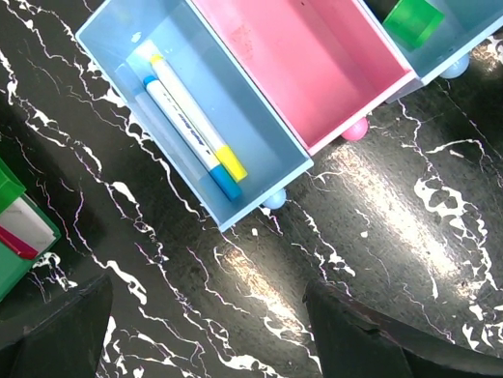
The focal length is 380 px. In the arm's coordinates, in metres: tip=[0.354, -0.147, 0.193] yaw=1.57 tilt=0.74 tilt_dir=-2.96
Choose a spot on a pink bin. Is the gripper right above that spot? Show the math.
Pink bin: pixel (310, 58)
Spot straight below the gripper: (246, 229)
Offset right in the image ≈ 0.047 m
Offset up in the image ≈ 0.137 m
Image right, in the arm's axes = (cos(yaw), sin(yaw)) = (cos(1.57), sin(1.57)) = (0.001, 1.000)
Image up, in the arm's axes = (-sin(yaw), cos(yaw)) = (-1.000, 0.001)
Move = offset right × image right + offset up × image up = 0.047 × (0.001, 1.000) + 0.137 × (-1.000, 0.001) = (-0.137, 0.047) m
New position = tip + move = (0.354, -0.147) + (-0.137, 0.047) = (0.217, -0.100) m
Length of the move = √((-0.137)² + 0.047²) = 0.145 m
Lined up (within 0.02 m)? 0.145 ≥ 0.02, so no
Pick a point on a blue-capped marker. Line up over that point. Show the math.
Blue-capped marker: pixel (193, 140)
Spot straight below the gripper: (246, 229)
Offset right in the image ≈ -0.044 m
Offset up in the image ≈ 0.073 m
Image right, in the arm's axes = (cos(yaw), sin(yaw)) = (cos(1.57), sin(1.57)) = (0.001, 1.000)
Image up, in the arm's axes = (-sin(yaw), cos(yaw)) = (-1.000, 0.001)
Move = offset right × image right + offset up × image up = -0.044 × (0.001, 1.000) + 0.073 × (-1.000, 0.001) = (-0.073, -0.044) m
New position = tip + move = (0.354, -0.147) + (-0.073, -0.044) = (0.281, -0.191) m
Length of the move = √((-0.073)² + (-0.044)²) = 0.085 m
Already lined up (within 0.02 m)? 0.085 ≥ 0.02, so no
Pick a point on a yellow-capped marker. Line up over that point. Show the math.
Yellow-capped marker: pixel (194, 116)
Spot straight below the gripper: (246, 229)
Offset right in the image ≈ -0.044 m
Offset up in the image ≈ 0.093 m
Image right, in the arm's axes = (cos(yaw), sin(yaw)) = (cos(1.57), sin(1.57)) = (0.001, 1.000)
Image up, in the arm's axes = (-sin(yaw), cos(yaw)) = (-1.000, 0.001)
Move = offset right × image right + offset up × image up = -0.044 × (0.001, 1.000) + 0.093 × (-1.000, 0.001) = (-0.093, -0.044) m
New position = tip + move = (0.354, -0.147) + (-0.093, -0.044) = (0.261, -0.191) m
Length of the move = √((-0.093)² + (-0.044)²) = 0.103 m
Already lined up (within 0.02 m)? 0.103 ≥ 0.02, so no
